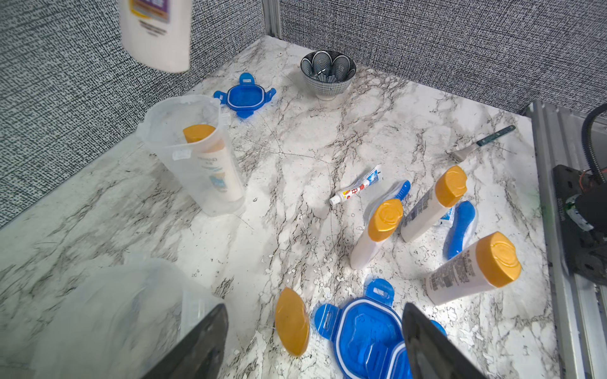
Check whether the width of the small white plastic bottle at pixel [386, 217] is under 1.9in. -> Yes.
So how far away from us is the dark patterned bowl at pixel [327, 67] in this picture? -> Around 18.5in.
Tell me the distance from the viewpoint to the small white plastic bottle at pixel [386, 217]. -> Around 7.5in.
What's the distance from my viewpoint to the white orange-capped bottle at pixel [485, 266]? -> Around 7.2in.
